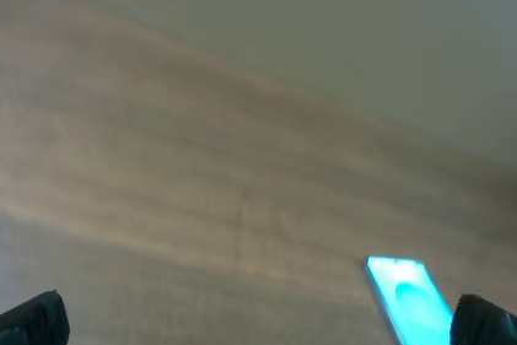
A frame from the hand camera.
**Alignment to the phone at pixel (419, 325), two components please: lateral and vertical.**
right by 12.5 centimetres; down by 18.0 centimetres

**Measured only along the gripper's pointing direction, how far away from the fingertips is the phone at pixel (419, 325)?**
around 16.3 centimetres

